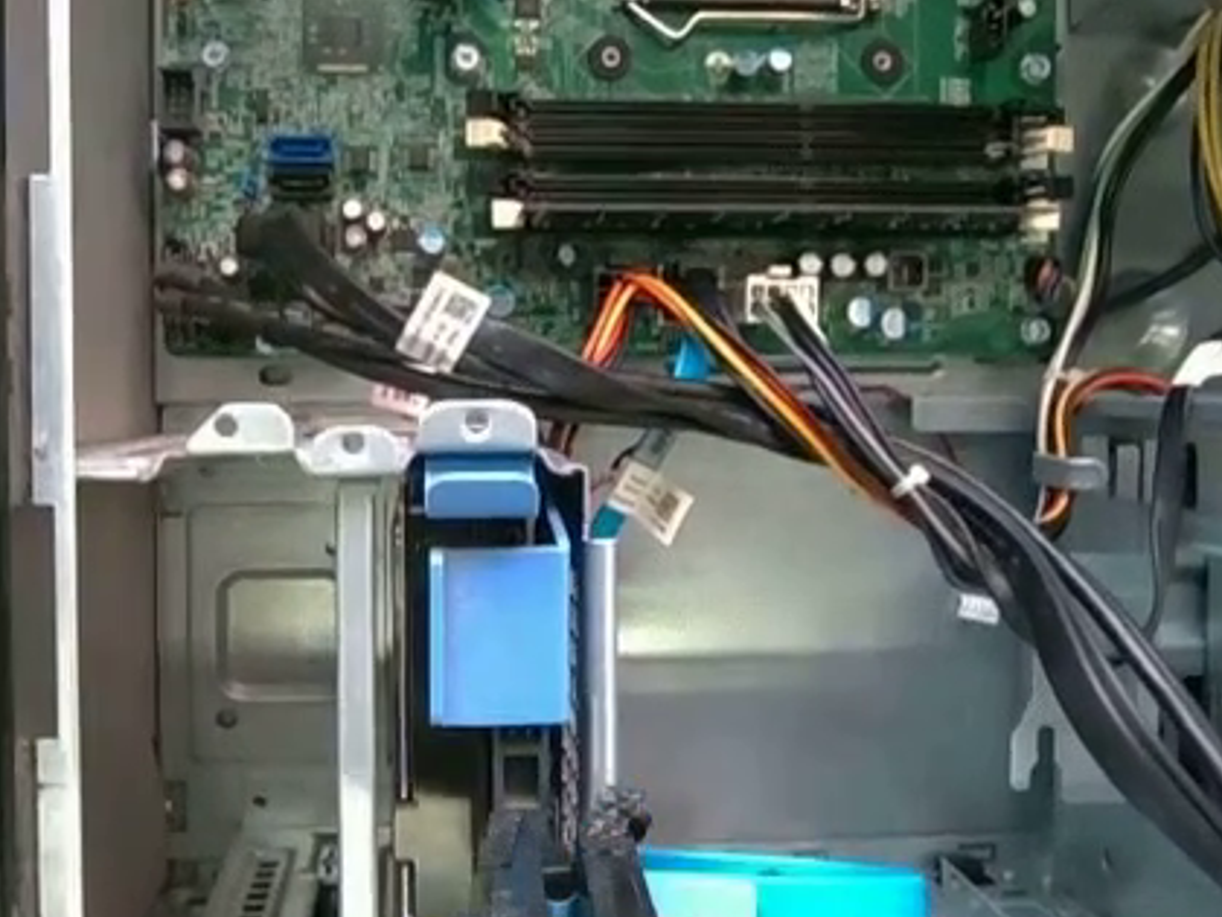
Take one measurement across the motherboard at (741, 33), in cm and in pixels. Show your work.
True size: about 24.6 cm
Endpoints: (158, 33), (1057, 33)
Size in pixels = 1057 - 158 = 899 px
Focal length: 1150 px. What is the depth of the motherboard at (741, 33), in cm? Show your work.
Depth = focal length * true size / size in pixels = 1150 * 24.6 / 899 = 31.5 cm
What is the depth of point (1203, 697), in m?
0.325
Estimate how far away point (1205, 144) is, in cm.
29.7
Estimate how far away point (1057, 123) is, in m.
0.307
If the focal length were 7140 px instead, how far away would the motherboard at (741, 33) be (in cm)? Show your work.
Depth = focal length * true size / size in pixels = 7140 * 24.6 / 899 = 195.4 cm
